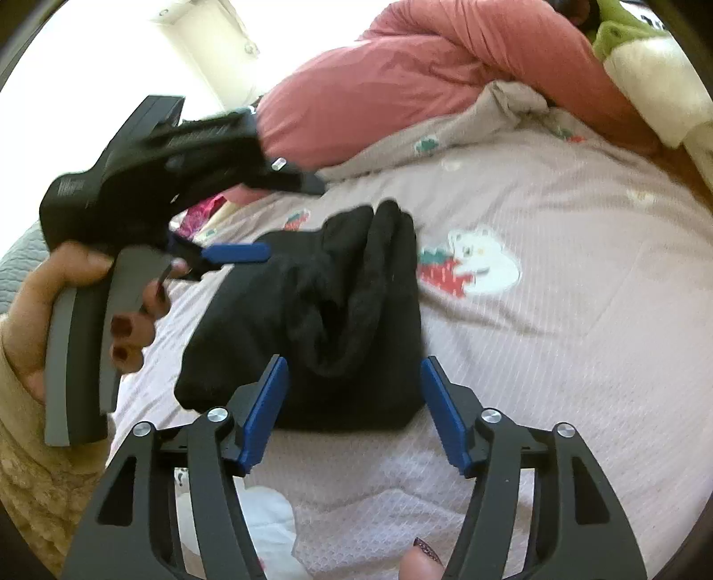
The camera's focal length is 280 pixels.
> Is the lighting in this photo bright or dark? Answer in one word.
Bright
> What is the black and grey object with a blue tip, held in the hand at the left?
A hand-held gripper tool
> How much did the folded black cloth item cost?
Can't tell from the photo
> Quick one: point (232, 102) or the bear at (477, 263), which is farther out from the camera?
point (232, 102)
> Can you tell me whether point (363, 432) or point (222, 431) is closer to the camera?
point (222, 431)
> i need the depth for point (488, 388)
Answer in inches. Number only.
5
